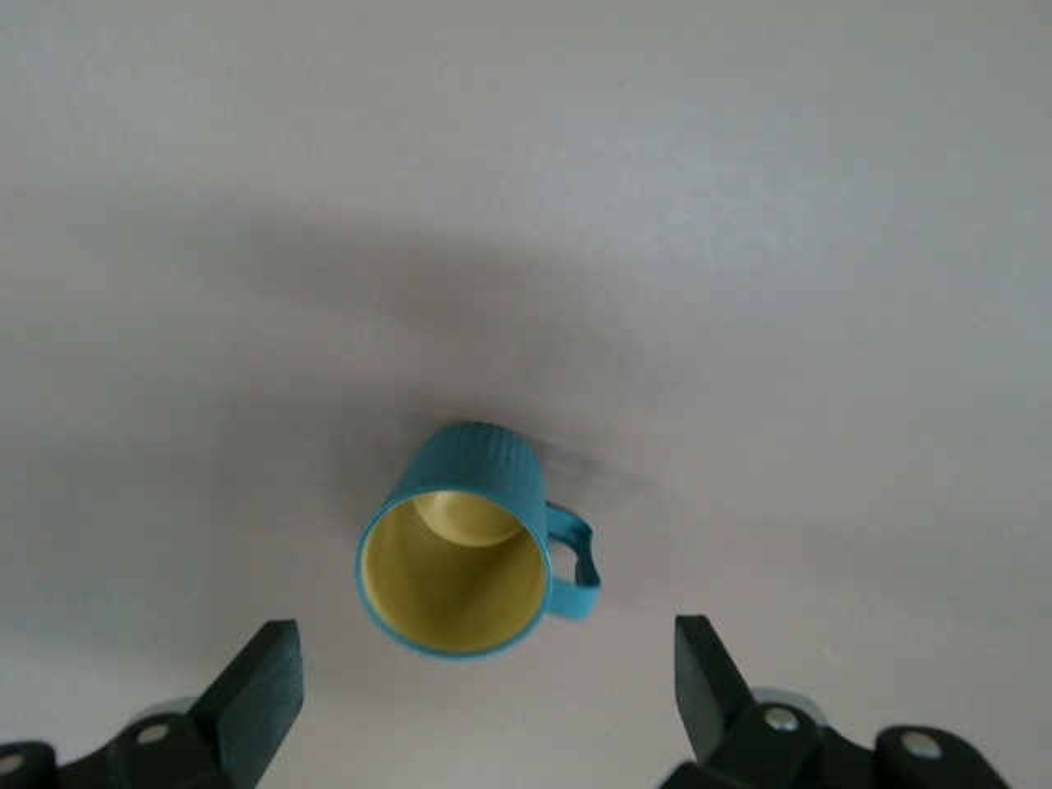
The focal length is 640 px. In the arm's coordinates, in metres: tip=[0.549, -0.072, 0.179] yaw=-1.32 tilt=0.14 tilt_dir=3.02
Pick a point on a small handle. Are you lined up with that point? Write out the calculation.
Small handle: at (571, 599)
Where the gripper would land: (513, 483)
Gap right in the image ≈ 0.024 m
Gap up in the image ≈ -0.056 m
Image right, in the arm's axes = (cos(yaw), sin(yaw)) = (cos(-1.32), sin(-1.32)) = (0.248, -0.969)
Image up, in the arm's axes = (-sin(yaw), cos(yaw)) = (0.969, 0.248)
Move = gap right × image right + gap up × image up = 0.024 × (0.248, -0.969) + (-0.056) × (0.969, 0.248) = (-0.048, -0.037) m
Target = tip + move = (0.549, -0.072) + (-0.048, -0.037) = (0.501, -0.109) m
Length of the move = √((-0.048)² + (-0.037)²) = 0.061 m
Lined up (within 0.02 m)? 0.061 ≥ 0.02, so no
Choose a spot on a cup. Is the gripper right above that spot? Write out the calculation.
Cup: at (457, 582)
Where the gripper would land: (513, 483)
Gap right in the image ≈ -0.033 m
Gap up in the image ≈ -0.072 m
Image right, in the arm's axes = (cos(yaw), sin(yaw)) = (cos(-1.32), sin(-1.32)) = (0.248, -0.969)
Image up, in the arm's axes = (-sin(yaw), cos(yaw)) = (0.969, 0.248)
Move = gap right × image right + gap up × image up = -0.033 × (0.248, -0.969) + (-0.072) × (0.969, 0.248) = (-0.078, 0.014) m
Target = tip + move = (0.549, -0.072) + (-0.078, 0.014) = (0.471, -0.058) m
Length of the move = √((-0.078)² + 0.014²) = 0.079 m
Lined up (within 0.02 m)? 0.079 ≥ 0.02, so no
